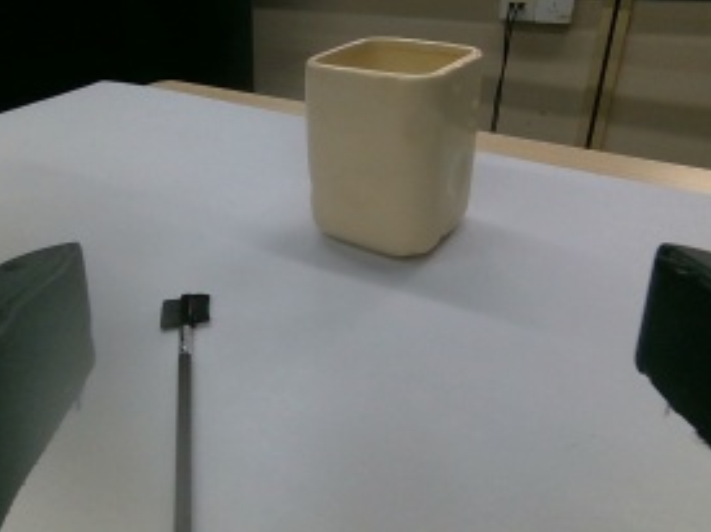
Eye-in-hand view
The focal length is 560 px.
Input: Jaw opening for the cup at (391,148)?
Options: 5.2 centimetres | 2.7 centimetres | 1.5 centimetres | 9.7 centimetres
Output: 9.7 centimetres
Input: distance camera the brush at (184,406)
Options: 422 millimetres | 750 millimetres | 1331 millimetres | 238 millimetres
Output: 238 millimetres
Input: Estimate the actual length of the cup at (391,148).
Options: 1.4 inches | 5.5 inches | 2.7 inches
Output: 5.5 inches
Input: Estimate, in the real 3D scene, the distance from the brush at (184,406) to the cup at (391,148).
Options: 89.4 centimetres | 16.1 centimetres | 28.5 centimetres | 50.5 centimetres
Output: 16.1 centimetres
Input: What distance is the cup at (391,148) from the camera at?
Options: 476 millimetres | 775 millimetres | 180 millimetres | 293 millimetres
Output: 293 millimetres
